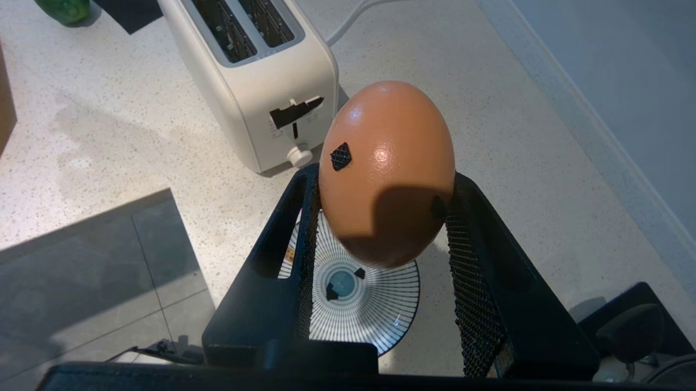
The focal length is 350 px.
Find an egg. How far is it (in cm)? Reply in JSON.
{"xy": [386, 135], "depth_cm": 9.4}
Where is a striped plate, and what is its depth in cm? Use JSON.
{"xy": [353, 310], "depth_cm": 42.0}
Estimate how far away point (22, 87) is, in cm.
44.3
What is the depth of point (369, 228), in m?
0.10
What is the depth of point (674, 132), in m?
0.43
